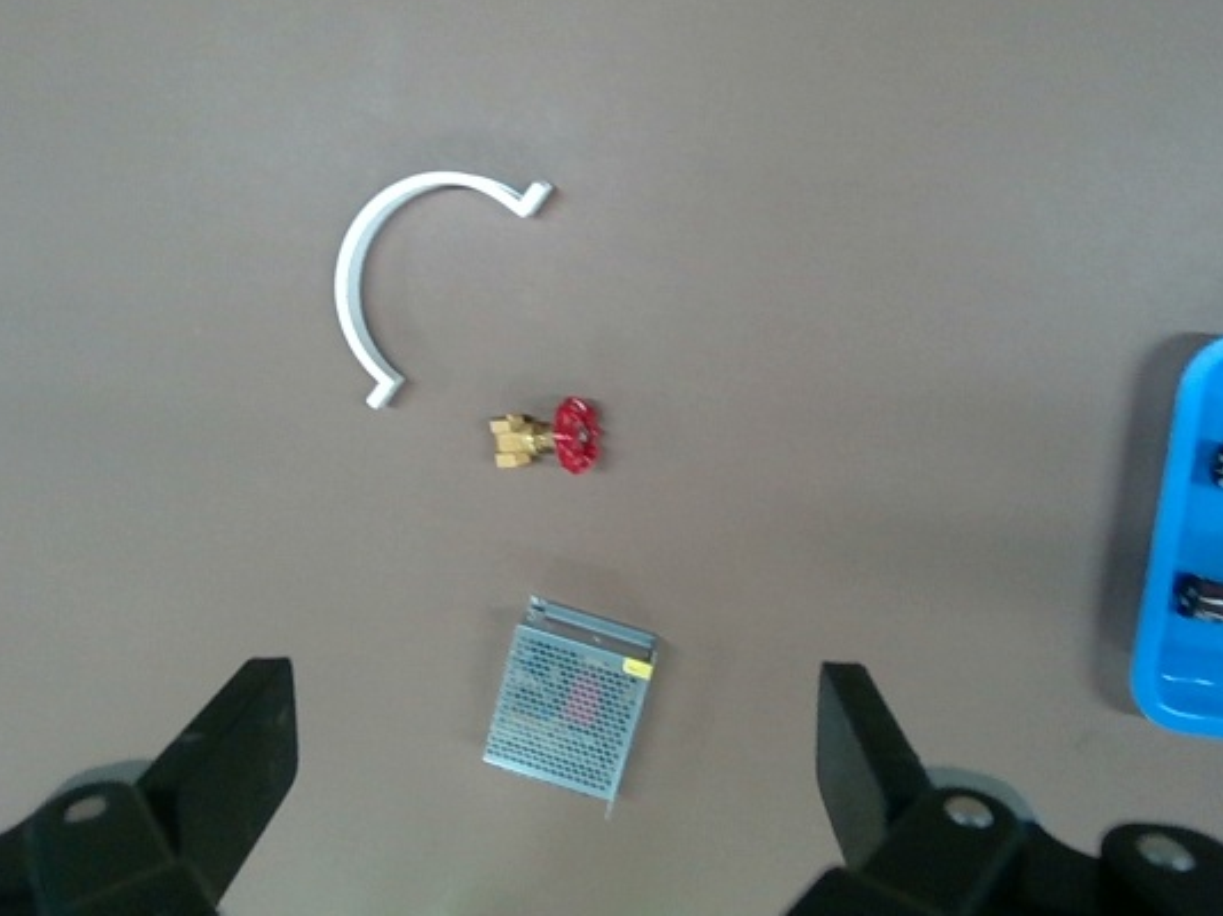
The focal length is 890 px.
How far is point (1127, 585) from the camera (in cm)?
60.1
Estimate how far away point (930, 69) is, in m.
0.577
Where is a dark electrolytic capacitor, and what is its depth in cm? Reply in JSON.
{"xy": [1208, 601], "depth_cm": 56.8}
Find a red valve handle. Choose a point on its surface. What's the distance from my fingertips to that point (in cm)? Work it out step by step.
Where the fingertips would meet: pixel (556, 711), depth ≈ 16.4 cm
Red valve handle: pixel (576, 422), depth ≈ 59.8 cm
Ahead = object depth - fingertip depth = 59.8 - 16.4 = 43.4 cm
Right of the fingertips ≈ -1.4 cm
Down from the fingertips ≈ -3.1 cm
Total distance = √(ahead² + right² + down²) = √(43.4² + (-1.4)² + (-3.1)²) = 43.5 cm
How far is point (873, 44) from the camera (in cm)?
57.9
